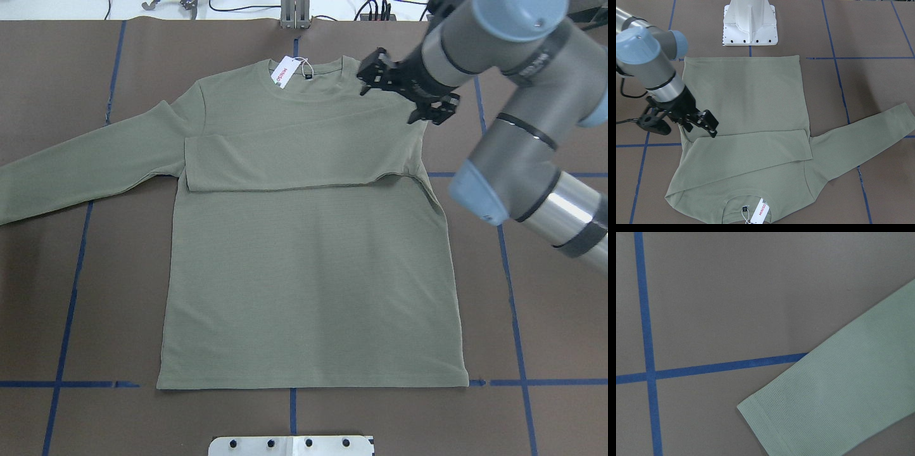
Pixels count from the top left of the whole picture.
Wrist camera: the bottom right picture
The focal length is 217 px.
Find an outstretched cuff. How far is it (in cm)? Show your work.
Pixel: (840, 405)
Opposite edges: (824, 342), (883, 429)
Span in pixels = √((883 - 824)² + (429 - 342)²) = 105 px
True span ≈ 12.0 cm
Distance = focal length × true span / span in pixels = 217 × 12.0 / 105 = 24.8 cm
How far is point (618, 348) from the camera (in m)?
0.22
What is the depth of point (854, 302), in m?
0.25
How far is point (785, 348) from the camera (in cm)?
23.7
